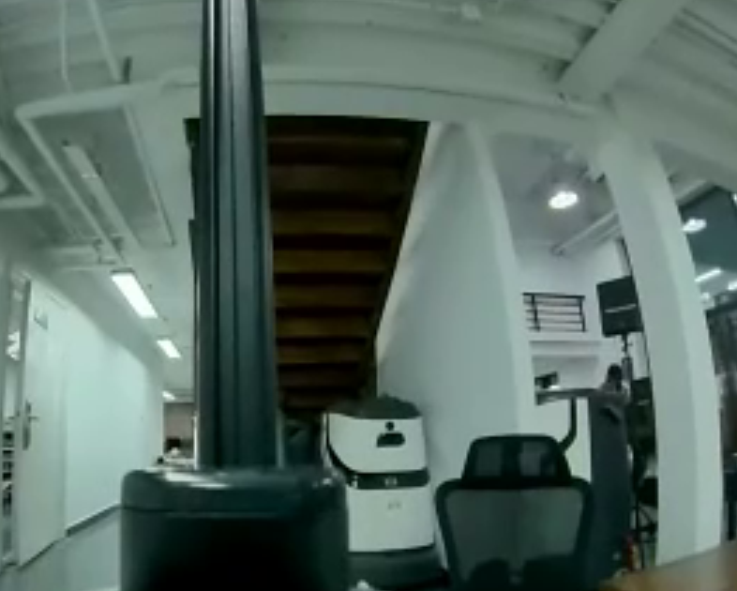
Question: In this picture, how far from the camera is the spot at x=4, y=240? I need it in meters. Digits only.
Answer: 2.03

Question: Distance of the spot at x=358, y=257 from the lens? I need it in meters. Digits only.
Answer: 2.79

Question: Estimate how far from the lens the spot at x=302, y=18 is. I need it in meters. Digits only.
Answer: 1.69

